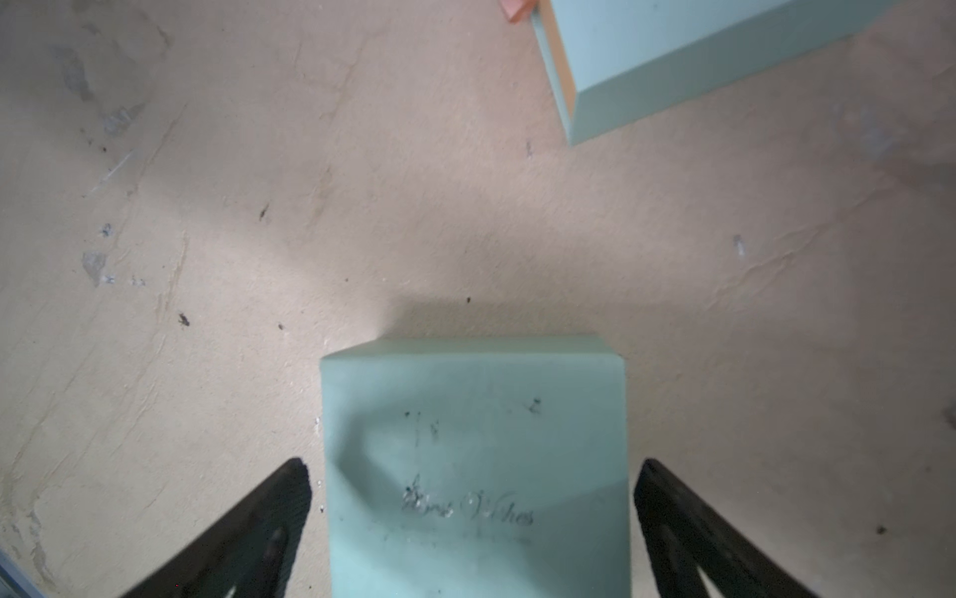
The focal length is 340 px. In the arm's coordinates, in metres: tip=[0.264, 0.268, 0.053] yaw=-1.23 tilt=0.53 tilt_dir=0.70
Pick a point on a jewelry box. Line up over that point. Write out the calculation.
Jewelry box: pixel (476, 414)
Spot straight below the gripper: (474, 487)
Error right in the picture ≈ 0.000 m
Error up in the picture ≈ 0.020 m
Picture right, in the arm's axes = (cos(yaw), sin(yaw)) = (cos(-1.23), sin(-1.23)) = (0.334, -0.942)
Picture up, in the arm's axes = (-sin(yaw), cos(yaw)) = (0.942, 0.334)
Move = error right * picture right + error up * picture up = 0.000 * (0.334, -0.942) + 0.020 * (0.942, 0.334) = (0.019, 0.007) m
New position = tip + move = (0.264, 0.268) + (0.019, 0.007) = (0.283, 0.275) m
Distance to move = sqrt(0.019^2 + 0.007^2) = 0.02025 m
Lined up already (within 0.02 m)? 0.02025 >= 0.02, so no
